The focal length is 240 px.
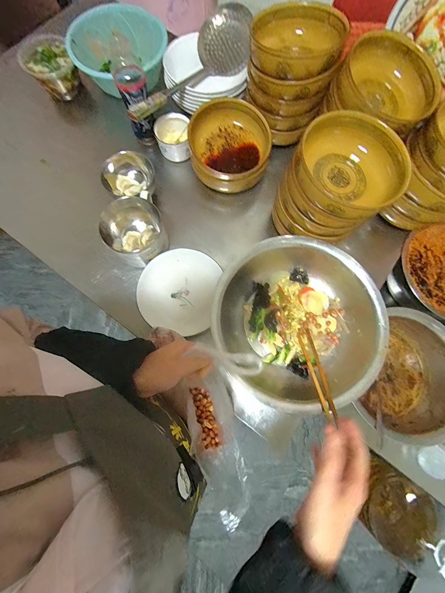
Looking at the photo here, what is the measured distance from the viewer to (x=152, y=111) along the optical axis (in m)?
0.554

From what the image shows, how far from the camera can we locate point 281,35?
539 mm

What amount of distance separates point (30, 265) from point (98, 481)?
1630mm

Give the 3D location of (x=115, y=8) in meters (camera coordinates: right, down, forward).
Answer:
(-0.294, -0.792, 0.648)

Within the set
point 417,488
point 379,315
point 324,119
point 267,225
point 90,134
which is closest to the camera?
point 324,119

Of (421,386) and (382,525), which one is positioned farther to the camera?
(382,525)

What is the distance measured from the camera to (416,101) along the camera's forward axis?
483 mm

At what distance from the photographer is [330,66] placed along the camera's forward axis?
47.8 centimetres

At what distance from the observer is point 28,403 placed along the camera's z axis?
0.569 feet

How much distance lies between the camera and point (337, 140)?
0.449 m

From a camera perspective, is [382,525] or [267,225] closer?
[267,225]

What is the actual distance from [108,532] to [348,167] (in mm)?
615

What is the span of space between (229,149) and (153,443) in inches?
25.86

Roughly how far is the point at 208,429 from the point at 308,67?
72.8 cm

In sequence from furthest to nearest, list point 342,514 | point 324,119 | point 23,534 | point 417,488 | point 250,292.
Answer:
point 417,488 > point 250,292 > point 324,119 > point 342,514 > point 23,534

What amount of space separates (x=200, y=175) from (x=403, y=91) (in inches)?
17.99

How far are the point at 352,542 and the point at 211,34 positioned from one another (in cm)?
207.9

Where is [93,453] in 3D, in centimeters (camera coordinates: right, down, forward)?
(-10.8, 13.1, 19.7)

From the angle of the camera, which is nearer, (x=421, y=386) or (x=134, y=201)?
(x=134, y=201)

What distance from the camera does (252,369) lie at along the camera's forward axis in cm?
31.7

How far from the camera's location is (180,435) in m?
0.394

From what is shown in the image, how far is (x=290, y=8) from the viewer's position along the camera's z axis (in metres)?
0.501

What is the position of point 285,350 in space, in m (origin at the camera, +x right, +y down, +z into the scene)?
(0.141, 0.121, 0.531)
